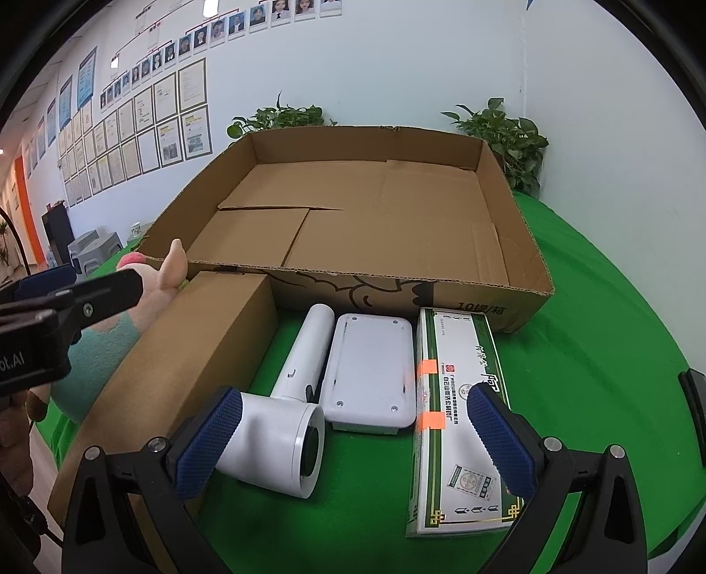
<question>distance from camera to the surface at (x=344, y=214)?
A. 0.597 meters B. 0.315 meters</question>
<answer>B</answer>
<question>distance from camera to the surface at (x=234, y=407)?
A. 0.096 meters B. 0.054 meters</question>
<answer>A</answer>
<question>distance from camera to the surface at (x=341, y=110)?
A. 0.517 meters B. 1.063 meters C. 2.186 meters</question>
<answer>B</answer>
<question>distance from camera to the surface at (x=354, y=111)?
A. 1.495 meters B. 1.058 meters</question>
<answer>B</answer>
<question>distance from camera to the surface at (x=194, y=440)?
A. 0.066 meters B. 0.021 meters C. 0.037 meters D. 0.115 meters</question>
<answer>A</answer>
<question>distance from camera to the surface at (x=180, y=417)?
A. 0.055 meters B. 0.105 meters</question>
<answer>B</answer>
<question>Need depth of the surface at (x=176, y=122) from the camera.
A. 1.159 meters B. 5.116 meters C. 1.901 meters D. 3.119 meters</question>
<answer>A</answer>
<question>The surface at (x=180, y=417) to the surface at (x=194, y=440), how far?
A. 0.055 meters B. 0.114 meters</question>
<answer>A</answer>
